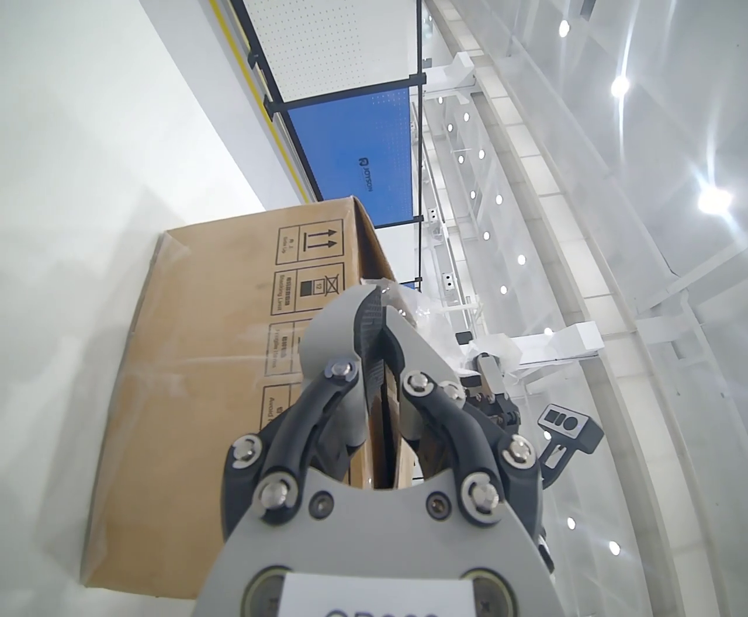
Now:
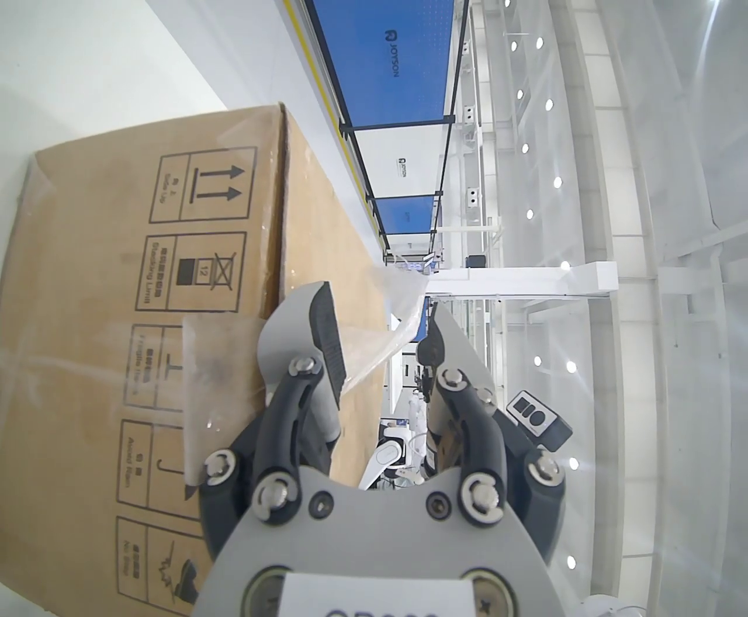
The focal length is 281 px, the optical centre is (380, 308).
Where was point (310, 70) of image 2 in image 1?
[299, 192]
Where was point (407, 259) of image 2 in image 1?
hidden
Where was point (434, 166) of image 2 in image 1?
[411, 258]
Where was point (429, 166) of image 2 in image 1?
[406, 259]
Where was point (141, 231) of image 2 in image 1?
[270, 270]
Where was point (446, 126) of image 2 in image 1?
[417, 225]
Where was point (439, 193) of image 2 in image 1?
[419, 279]
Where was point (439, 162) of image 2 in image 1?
[415, 254]
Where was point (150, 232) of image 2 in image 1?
[277, 269]
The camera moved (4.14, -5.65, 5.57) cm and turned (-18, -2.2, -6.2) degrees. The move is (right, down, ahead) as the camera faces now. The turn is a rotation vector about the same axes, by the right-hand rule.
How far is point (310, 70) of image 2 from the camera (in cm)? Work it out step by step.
Match in image 1: (299, 192)
Lens distortion: too large to triangulate
Depth ≈ 200.8 cm
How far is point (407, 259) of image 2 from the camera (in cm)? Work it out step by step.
Match in image 1: hidden, so can't triangulate
Depth ≈ 649.6 cm
